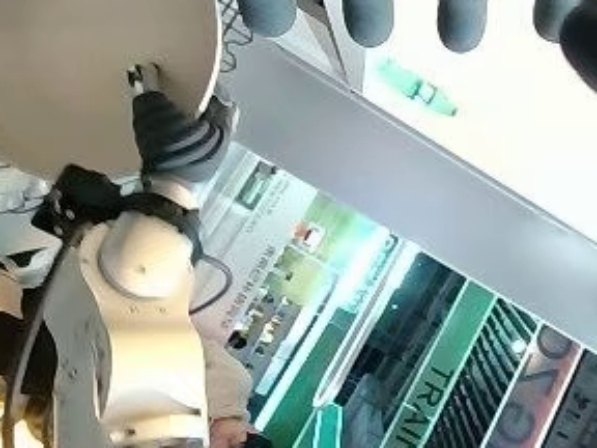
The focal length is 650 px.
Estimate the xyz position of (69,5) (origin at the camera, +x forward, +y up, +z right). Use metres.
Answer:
(0.476, 0.153, -0.155)

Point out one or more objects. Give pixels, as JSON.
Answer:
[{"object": "held plate", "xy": [81, 42]}]

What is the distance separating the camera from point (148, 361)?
1.211 ft

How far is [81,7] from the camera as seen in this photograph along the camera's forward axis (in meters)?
0.474

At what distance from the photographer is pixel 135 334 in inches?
14.69

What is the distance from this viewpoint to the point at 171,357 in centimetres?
37.7

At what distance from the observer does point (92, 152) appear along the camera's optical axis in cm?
47.7

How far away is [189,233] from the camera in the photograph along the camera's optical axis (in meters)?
0.413

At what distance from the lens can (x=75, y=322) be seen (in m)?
0.387

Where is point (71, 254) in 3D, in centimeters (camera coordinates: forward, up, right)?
(40.2, -1.6, -12.6)

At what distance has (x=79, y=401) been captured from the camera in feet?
1.224
